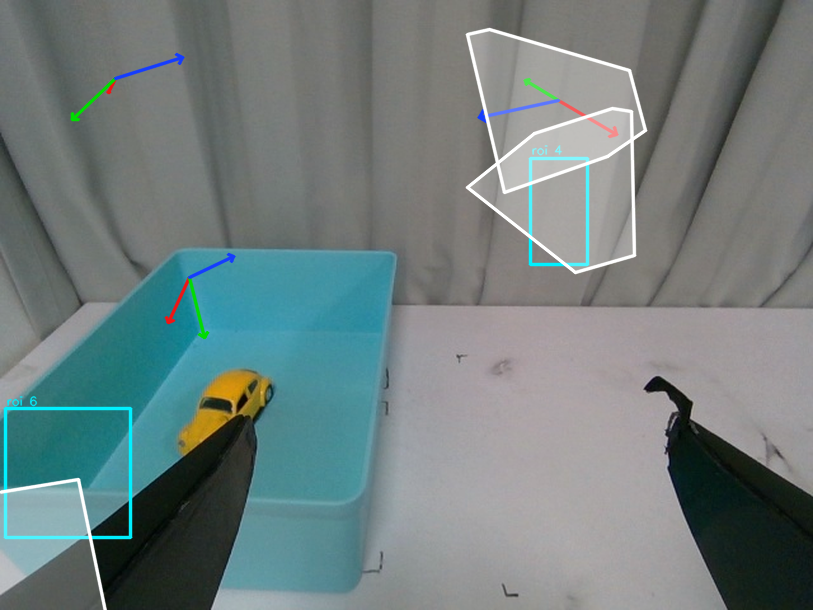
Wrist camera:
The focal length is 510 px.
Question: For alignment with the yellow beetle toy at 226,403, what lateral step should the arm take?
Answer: Left 15.2cm.

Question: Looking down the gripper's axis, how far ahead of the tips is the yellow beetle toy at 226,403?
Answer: Approximately 23.7cm.

